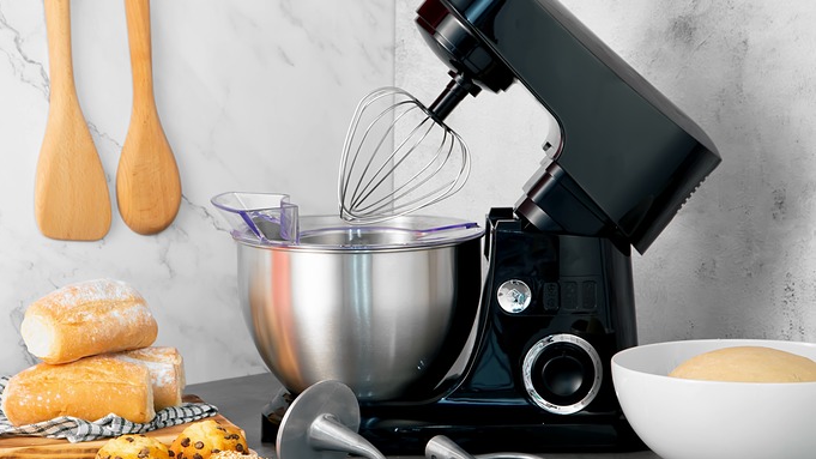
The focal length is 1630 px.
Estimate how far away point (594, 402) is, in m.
1.449
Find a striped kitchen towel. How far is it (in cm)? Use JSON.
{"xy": [68, 429], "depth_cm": 145.1}
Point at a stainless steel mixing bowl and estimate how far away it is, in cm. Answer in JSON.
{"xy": [363, 302], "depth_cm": 145.0}
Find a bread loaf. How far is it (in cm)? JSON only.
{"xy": [80, 391], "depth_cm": 146.2}
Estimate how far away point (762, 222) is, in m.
1.532
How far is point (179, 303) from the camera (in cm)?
175.1
